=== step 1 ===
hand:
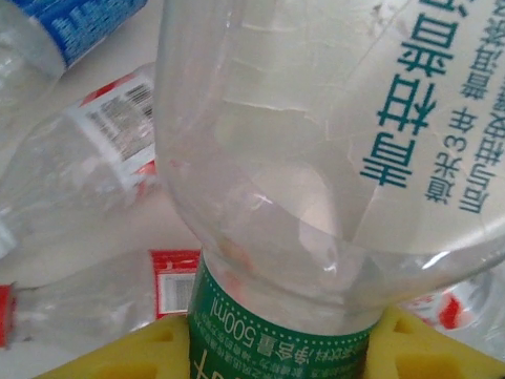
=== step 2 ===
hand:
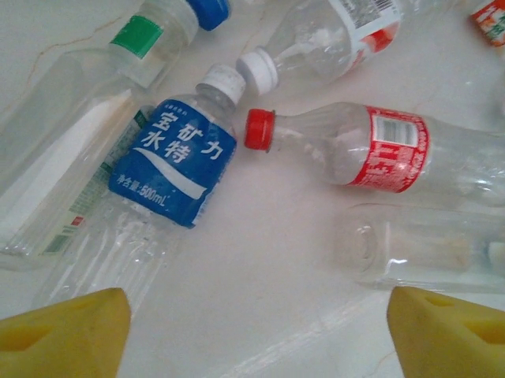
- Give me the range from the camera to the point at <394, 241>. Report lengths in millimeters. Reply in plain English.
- The point at <394, 241> appears at a camera distance of 222 millimetres.
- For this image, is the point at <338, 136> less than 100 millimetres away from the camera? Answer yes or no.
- No
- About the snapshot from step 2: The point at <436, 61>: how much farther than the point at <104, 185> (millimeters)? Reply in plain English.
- Seen from the camera, the point at <436, 61> lies further off than the point at <104, 185> by about 106 millimetres.
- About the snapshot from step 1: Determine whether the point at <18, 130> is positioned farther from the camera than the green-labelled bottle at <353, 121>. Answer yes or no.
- Yes
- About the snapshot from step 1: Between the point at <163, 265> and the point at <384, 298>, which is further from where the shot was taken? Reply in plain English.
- Of the point at <384, 298> and the point at <163, 265>, the camera is farther from the point at <163, 265>.
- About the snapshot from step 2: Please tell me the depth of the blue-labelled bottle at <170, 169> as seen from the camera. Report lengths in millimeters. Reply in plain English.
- Along the camera's viewing axis, the blue-labelled bottle at <170, 169> is 181 millimetres out.
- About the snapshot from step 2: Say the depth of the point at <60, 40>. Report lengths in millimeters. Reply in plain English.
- Relative to the camera, the point at <60, 40> sits at a depth of 240 millimetres.
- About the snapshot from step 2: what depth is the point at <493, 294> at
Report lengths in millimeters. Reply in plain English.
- Measured from the camera, the point at <493, 294> is 278 millimetres away.
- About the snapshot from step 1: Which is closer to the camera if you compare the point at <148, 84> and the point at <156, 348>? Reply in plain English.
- Between the point at <148, 84> and the point at <156, 348>, the lens is nearest to the point at <156, 348>.
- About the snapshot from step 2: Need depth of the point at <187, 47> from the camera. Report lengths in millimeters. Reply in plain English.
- The point at <187, 47> sits 258 millimetres from the camera.
